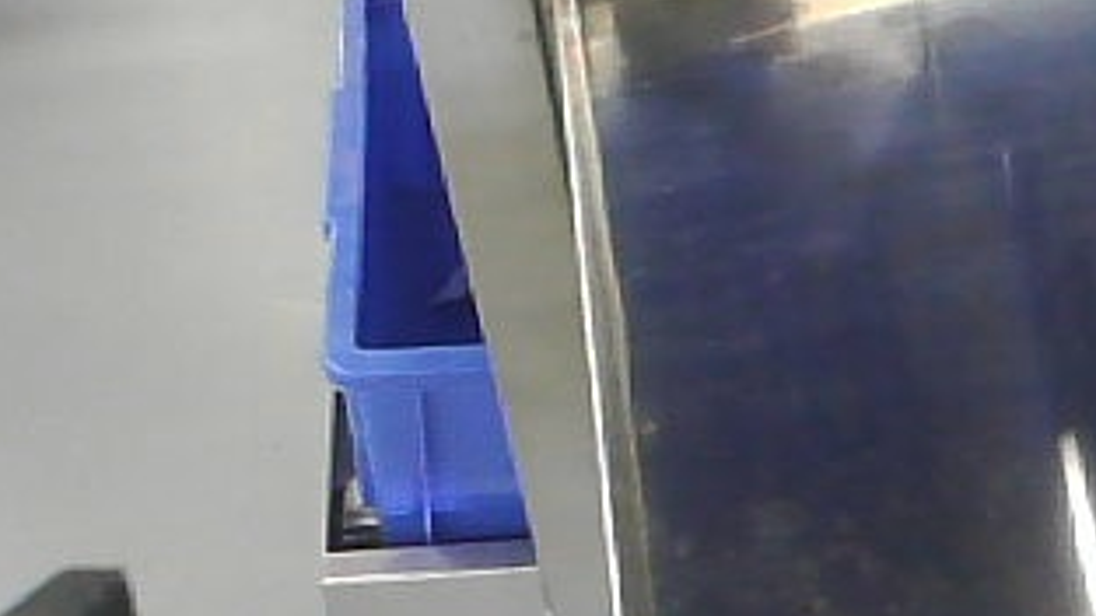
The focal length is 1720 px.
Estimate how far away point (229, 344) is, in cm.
157.6
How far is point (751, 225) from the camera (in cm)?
50.5
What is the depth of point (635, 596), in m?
0.404
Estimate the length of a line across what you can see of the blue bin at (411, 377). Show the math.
True size ≈ 28.9 cm
Edges: (340, 81), (451, 540)
Size in the image = sqrt((451 - 340)^2 + (540 - 81)^2) = 472 px
